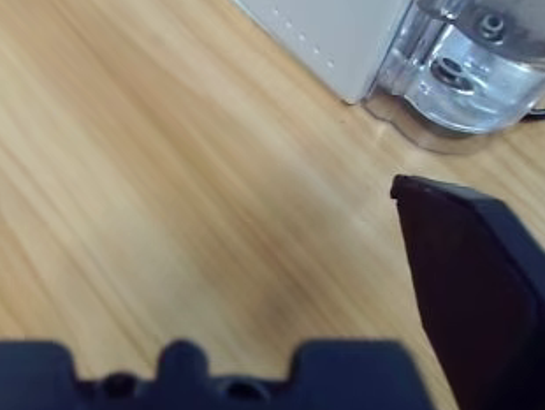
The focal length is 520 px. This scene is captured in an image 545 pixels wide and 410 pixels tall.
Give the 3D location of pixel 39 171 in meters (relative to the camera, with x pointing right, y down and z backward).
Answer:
(-0.133, -0.020, -0.284)

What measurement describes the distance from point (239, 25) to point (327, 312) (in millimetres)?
188

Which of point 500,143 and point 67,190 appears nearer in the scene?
point 67,190

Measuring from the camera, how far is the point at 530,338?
3.21 inches

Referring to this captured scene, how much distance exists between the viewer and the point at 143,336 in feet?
0.84

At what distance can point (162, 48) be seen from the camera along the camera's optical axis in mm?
325

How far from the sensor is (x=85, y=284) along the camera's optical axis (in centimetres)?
26.3

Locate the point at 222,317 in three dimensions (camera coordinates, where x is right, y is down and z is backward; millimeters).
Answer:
(-25, 57, -265)

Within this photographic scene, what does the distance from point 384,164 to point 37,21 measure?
9.26 inches

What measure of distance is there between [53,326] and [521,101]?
0.25 meters

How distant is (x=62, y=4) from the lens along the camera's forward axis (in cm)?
33.2

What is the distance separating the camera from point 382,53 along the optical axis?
0.28 metres

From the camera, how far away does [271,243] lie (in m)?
0.28

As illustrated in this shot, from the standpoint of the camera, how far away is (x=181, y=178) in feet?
0.96

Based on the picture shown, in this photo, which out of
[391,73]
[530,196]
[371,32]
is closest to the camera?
[371,32]

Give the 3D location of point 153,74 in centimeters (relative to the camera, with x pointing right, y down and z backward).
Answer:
(-7.3, -8.1, -31.7)

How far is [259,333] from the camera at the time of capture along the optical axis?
0.867 feet

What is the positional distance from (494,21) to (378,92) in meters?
0.08

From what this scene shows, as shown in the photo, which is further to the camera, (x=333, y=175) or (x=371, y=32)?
(x=333, y=175)

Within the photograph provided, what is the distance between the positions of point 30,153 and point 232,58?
0.14 m

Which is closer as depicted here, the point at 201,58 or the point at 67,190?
the point at 67,190

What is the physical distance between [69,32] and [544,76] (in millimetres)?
263

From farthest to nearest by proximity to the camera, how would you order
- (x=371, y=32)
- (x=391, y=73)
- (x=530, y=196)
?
(x=530, y=196), (x=391, y=73), (x=371, y=32)
